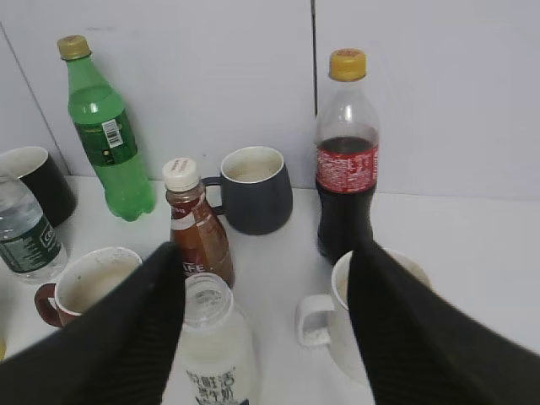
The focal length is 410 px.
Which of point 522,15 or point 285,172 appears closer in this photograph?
point 522,15

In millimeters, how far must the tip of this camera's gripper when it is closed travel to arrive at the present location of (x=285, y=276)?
334

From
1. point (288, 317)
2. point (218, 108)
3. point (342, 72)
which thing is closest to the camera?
point (342, 72)

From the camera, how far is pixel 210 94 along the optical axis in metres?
0.508

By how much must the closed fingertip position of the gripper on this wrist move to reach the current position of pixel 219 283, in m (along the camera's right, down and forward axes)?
(-0.034, 0.040, 0.161)

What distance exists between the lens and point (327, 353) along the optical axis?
373mm

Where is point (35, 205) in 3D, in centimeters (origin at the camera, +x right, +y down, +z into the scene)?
(-25.6, 2.0, 45.2)

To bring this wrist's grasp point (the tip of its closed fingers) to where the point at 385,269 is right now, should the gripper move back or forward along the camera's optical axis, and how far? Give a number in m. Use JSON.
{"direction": "back", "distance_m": 0.023}

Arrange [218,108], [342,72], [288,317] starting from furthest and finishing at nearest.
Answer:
1. [218,108]
2. [288,317]
3. [342,72]

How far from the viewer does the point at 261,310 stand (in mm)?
415

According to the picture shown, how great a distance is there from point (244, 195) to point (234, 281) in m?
0.094

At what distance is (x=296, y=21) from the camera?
42.9cm

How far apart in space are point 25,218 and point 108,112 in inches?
5.55

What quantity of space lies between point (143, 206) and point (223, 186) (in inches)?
5.46

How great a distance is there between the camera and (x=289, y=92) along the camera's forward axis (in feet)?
1.584

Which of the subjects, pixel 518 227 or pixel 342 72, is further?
pixel 518 227

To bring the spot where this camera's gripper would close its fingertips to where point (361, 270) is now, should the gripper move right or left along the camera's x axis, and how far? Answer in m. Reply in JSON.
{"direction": "right", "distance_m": 0.024}

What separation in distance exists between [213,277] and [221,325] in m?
0.032

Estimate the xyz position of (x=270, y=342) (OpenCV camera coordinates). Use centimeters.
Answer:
(-0.1, 14.4, 38.7)

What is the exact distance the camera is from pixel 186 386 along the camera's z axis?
0.361m

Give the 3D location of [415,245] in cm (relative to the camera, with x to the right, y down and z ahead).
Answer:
(16.0, 6.5, 46.2)

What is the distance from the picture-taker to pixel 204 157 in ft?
1.883

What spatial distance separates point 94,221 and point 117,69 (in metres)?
0.205

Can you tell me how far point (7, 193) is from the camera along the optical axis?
0.425 m

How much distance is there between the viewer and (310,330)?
1.222 feet

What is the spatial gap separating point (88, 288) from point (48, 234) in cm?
10.8
